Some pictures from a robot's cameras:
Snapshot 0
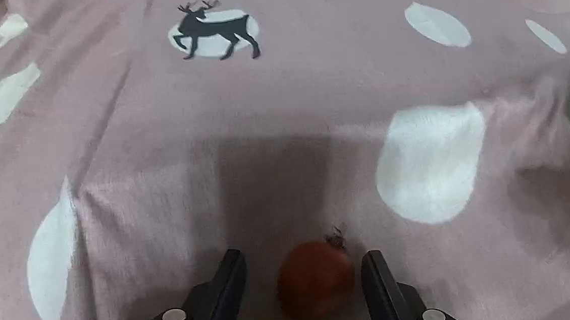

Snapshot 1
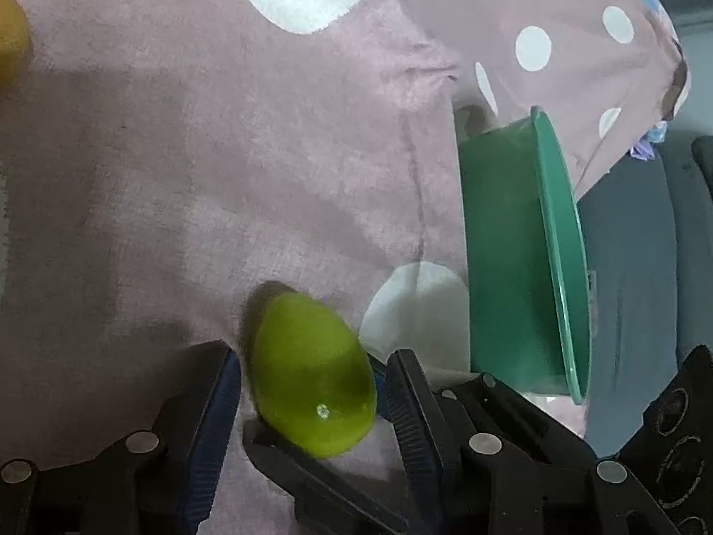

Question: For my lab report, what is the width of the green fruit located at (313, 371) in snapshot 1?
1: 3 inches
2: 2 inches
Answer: 2

